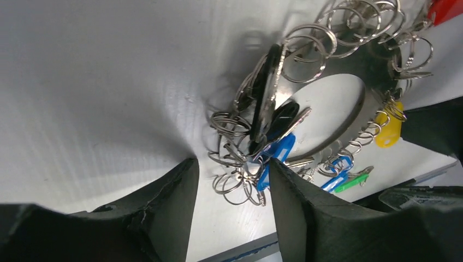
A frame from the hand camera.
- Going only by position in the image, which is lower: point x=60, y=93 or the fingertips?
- The fingertips.
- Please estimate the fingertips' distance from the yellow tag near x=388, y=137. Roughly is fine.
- 17 centimetres.
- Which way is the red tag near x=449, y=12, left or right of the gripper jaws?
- Right.
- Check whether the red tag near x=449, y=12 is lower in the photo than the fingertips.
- No.
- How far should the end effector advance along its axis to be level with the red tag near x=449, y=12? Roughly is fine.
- 7 centimetres.
